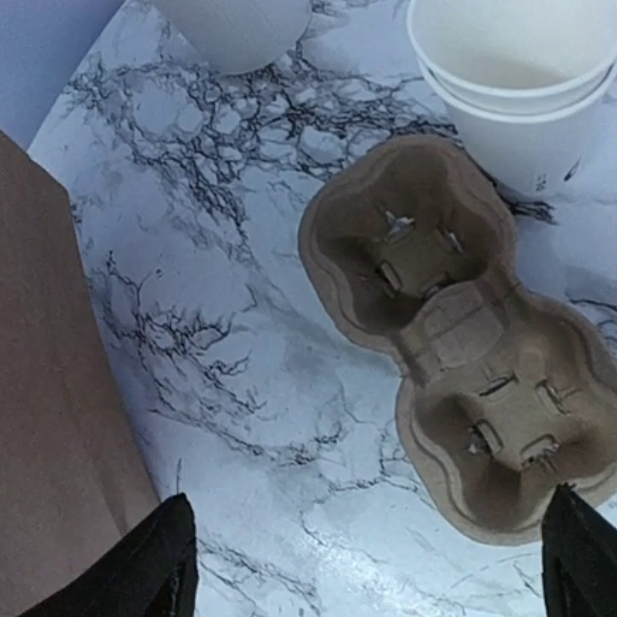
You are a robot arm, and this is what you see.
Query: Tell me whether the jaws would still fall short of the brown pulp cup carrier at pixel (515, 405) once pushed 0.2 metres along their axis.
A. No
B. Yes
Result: A
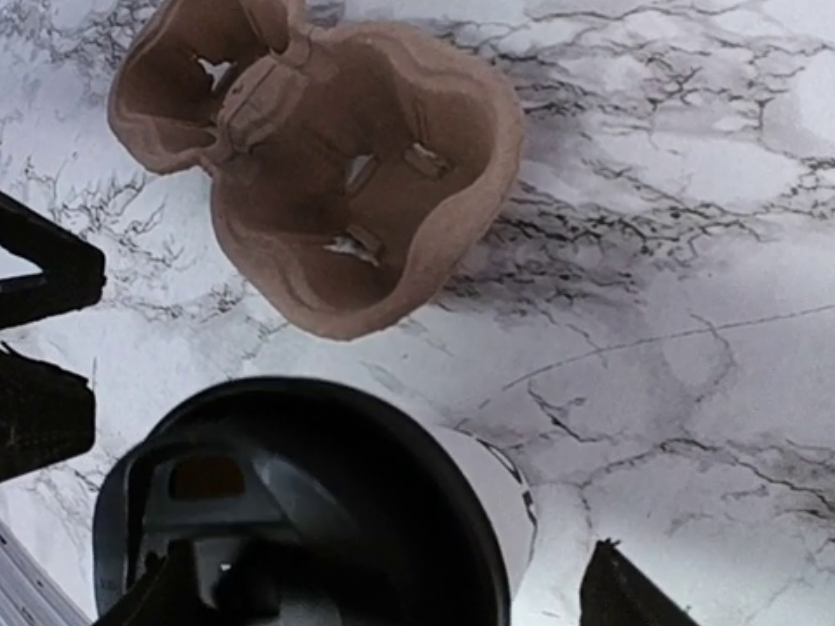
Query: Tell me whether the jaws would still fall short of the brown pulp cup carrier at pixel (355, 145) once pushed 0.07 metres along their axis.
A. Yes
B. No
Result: A
